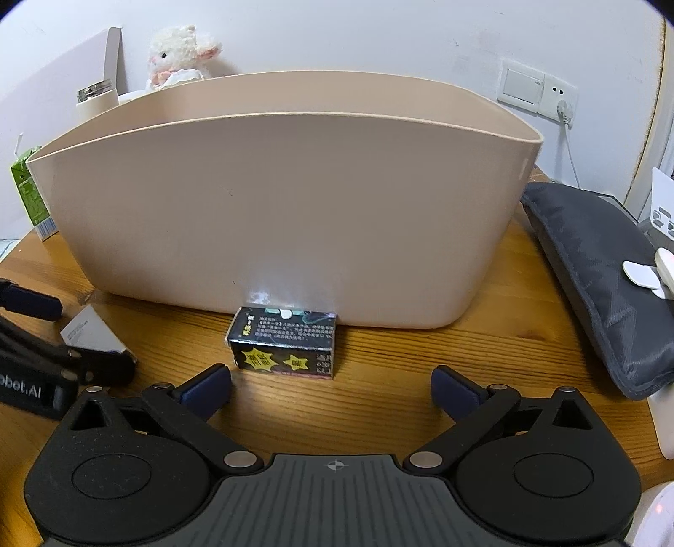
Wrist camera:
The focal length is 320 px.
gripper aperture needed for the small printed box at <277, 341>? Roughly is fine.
About 3 cm across.

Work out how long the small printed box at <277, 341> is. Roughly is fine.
5 cm.

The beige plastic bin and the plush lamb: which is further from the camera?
Farther: the plush lamb

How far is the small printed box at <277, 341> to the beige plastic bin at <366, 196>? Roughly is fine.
Estimated: 8 cm.

